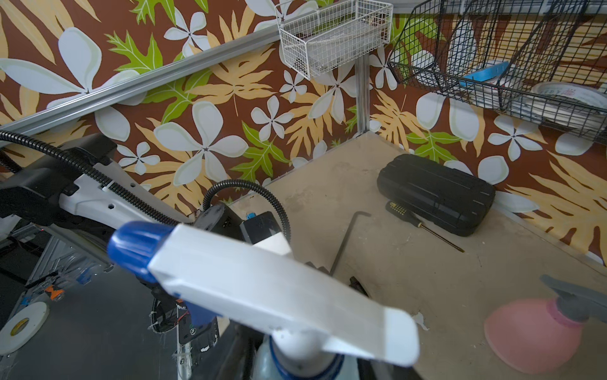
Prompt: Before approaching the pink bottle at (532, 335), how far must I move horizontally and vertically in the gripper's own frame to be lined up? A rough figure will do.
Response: Right 313 mm; down 208 mm

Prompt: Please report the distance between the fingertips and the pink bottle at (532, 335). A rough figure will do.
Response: Approx. 393 mm

